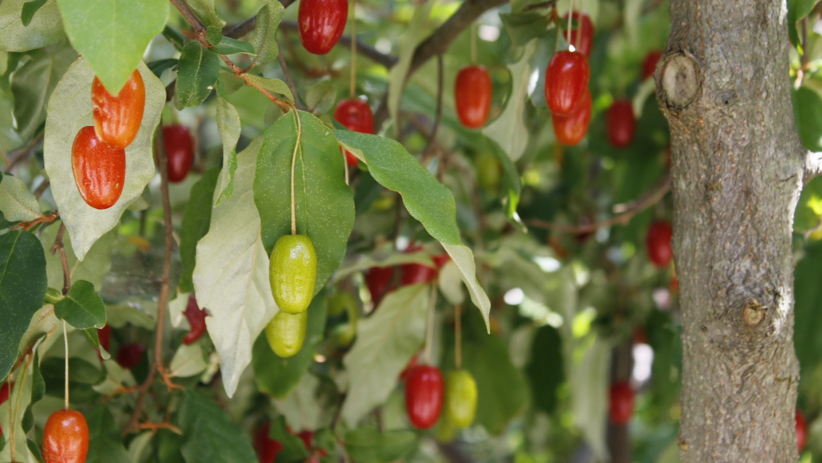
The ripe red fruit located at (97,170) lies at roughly 0.26 metres from the camera.
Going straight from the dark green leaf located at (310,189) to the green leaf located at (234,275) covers 0.04 metres.
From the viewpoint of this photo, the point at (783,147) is 0.29 metres away.
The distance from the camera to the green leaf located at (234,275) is 0.30 metres.
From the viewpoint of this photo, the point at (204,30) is 0.27 metres away.
